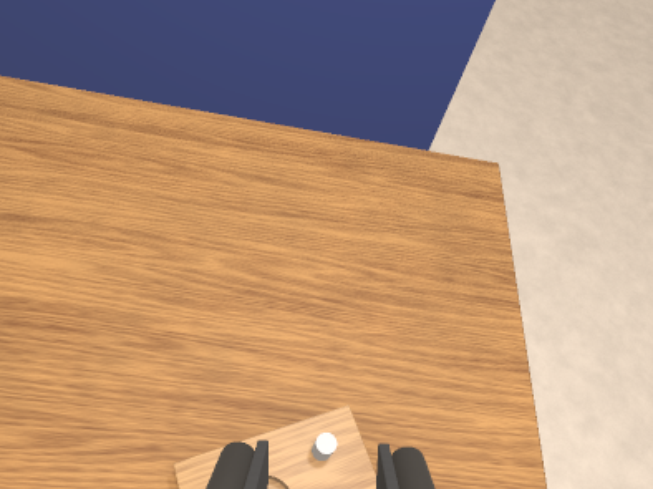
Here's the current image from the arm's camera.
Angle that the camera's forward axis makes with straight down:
36°
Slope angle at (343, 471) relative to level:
0°
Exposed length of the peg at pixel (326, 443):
1.7 cm
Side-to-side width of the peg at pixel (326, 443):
1.1 cm
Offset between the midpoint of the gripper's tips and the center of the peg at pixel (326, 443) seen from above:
4.6 cm
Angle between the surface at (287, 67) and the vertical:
0°
